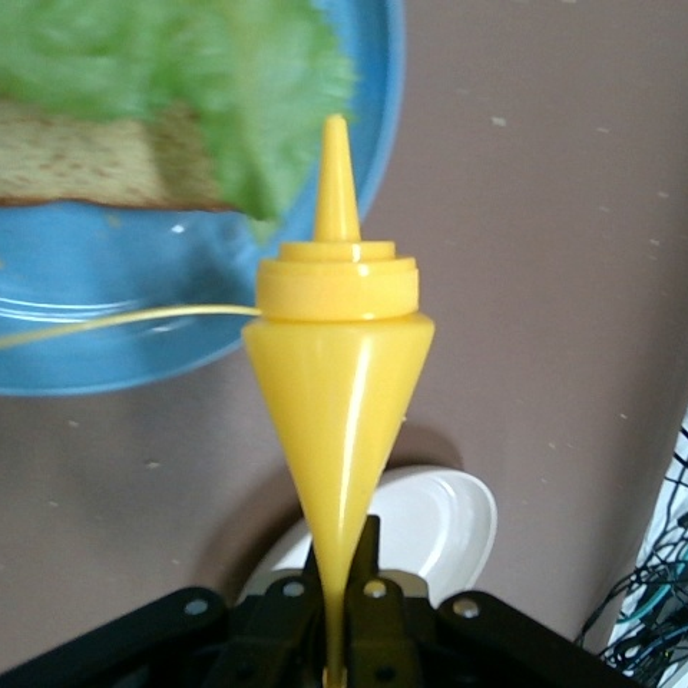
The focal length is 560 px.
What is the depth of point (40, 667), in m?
0.093
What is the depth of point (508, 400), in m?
0.382
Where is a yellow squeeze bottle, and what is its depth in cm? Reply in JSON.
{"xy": [337, 344], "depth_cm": 11.3}
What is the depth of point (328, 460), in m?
0.120
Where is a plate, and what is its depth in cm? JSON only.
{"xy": [9, 271], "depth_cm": 17.7}
